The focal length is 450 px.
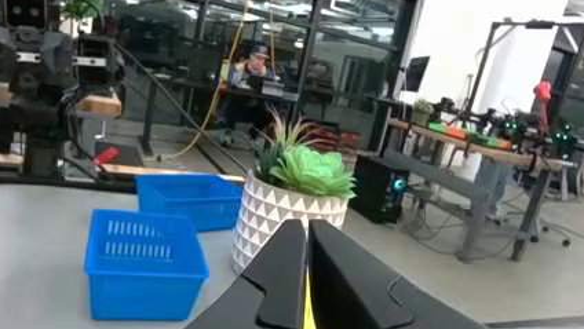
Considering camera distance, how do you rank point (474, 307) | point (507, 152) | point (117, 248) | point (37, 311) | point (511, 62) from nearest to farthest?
point (37, 311)
point (117, 248)
point (474, 307)
point (507, 152)
point (511, 62)

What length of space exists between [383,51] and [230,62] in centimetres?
185.8

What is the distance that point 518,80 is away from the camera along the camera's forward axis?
4022mm

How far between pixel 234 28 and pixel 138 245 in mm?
4120

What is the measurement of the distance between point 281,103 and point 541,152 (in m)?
2.380

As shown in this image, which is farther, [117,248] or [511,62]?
[511,62]

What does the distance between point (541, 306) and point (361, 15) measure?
3.416m

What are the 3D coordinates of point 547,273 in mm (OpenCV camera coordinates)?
(1698, 725, 3052)

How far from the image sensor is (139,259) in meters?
0.517

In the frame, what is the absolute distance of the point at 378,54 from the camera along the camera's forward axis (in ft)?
16.569

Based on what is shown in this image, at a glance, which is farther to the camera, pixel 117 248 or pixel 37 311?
pixel 117 248

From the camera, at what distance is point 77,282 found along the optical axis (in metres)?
0.445

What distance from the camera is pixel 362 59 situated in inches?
196.84

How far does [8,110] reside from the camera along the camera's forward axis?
0.618 metres

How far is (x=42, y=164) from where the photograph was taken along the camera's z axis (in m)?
0.660

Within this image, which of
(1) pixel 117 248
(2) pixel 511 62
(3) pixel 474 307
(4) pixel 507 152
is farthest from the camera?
(2) pixel 511 62

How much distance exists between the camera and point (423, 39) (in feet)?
15.665

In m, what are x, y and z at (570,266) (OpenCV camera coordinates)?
(2.013, 0.737, 3.319)

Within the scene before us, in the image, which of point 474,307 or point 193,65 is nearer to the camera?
point 474,307

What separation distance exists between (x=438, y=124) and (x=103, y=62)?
3511 millimetres

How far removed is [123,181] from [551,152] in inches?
116.34

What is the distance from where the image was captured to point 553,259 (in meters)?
3.371

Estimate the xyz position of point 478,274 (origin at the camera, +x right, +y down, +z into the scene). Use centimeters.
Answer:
(113.9, 67.5, 279.8)
